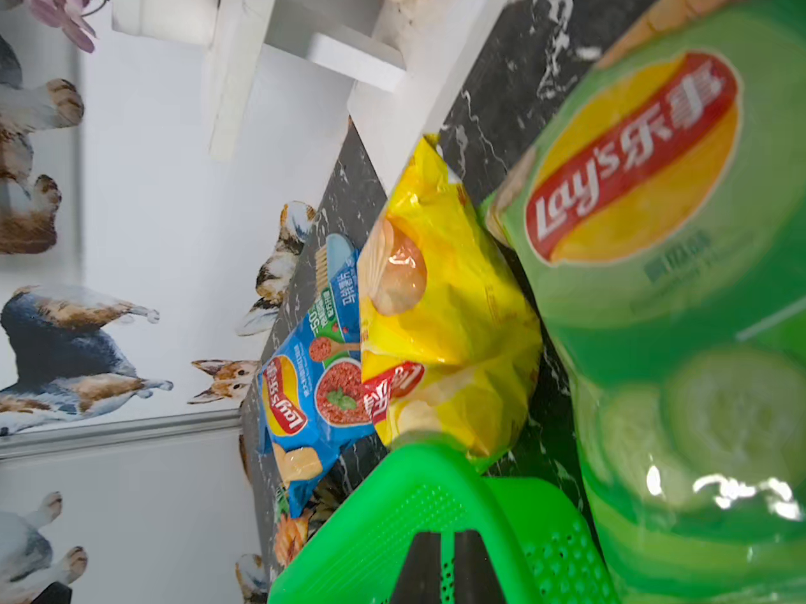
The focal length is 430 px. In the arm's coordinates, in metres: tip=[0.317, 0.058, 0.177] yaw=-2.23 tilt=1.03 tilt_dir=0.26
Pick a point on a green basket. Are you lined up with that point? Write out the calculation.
Green basket: at (544, 532)
Spot straight below the gripper: (626, 489)
Offset right in the picture ~ -0.070 m
Offset up in the picture ~ -0.044 m
Picture right, in the arm's axes = (cos(yaw), sin(yaw)) = (cos(-2.23), sin(-2.23)) = (-0.612, -0.790)
Picture up, in the arm's axes = (-sin(yaw), cos(yaw)) = (0.790, -0.612)
Move = offset right * picture right + offset up * picture up = -0.070 * (-0.612, -0.790) + (-0.044) * (0.790, -0.612) = (0.008, 0.082) m
New position = tip + move = (0.317, 0.058) + (0.008, 0.082) = (0.325, 0.140) m
Length of the move = sqrt(0.008**2 + 0.082**2) = 0.082 m
Lined up (within 0.02 m)? 0.082 >= 0.02, so no
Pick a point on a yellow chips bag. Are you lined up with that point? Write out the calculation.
Yellow chips bag: at (451, 338)
Spot straight below the gripper: (626, 489)
Offset right in the picture ~ -0.127 m
Offset up in the picture ~ 0.047 m
Picture right, in the arm's axes = (cos(yaw), sin(yaw)) = (cos(-2.23), sin(-2.23)) = (-0.612, -0.790)
Picture up, in the arm's axes = (-sin(yaw), cos(yaw)) = (0.790, -0.612)
Move = offset right * picture right + offset up * picture up = -0.127 * (-0.612, -0.790) + 0.047 * (0.790, -0.612) = (0.115, 0.072) m
New position = tip + move = (0.317, 0.058) + (0.115, 0.072) = (0.432, 0.130) m
Length of the move = sqrt(0.115**2 + 0.072**2) = 0.136 m
Lined up (within 0.02 m)? 0.136 >= 0.02, so no
